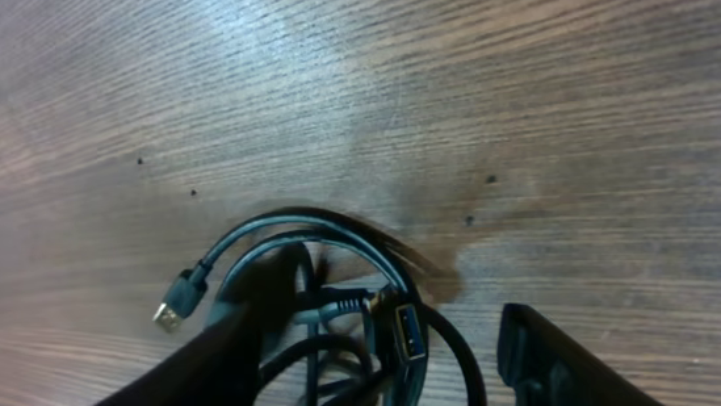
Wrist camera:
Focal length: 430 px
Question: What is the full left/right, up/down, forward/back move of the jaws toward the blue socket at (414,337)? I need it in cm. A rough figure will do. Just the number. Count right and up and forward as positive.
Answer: 1, -5, 5

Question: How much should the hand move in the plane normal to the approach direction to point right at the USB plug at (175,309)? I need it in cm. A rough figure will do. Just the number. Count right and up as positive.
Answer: -12, -9

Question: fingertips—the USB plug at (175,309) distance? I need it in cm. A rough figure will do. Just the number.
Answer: 18

